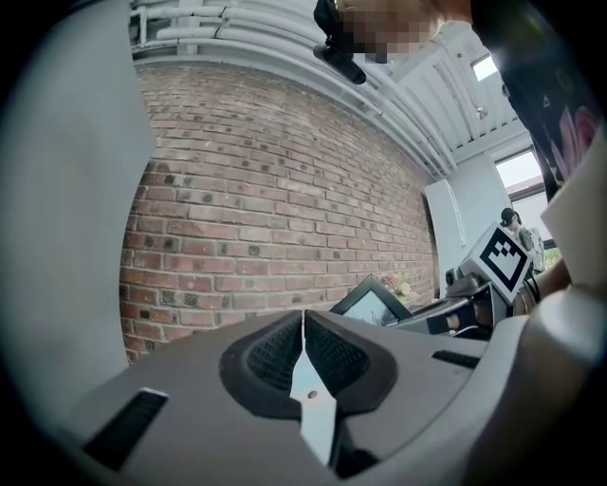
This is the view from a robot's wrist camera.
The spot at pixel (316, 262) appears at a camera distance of 0.62 m.
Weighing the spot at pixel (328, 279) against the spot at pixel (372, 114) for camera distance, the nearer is the spot at pixel (328, 279).
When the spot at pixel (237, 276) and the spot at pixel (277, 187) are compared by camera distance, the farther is the spot at pixel (277, 187).
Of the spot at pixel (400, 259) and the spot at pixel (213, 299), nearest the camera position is the spot at pixel (213, 299).
